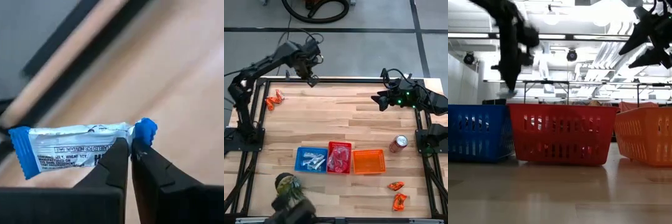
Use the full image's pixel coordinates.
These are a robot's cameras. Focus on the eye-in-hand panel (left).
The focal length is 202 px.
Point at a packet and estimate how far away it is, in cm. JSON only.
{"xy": [54, 152], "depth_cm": 11.0}
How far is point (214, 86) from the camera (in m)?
0.246
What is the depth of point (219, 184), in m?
0.267
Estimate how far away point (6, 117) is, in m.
0.269
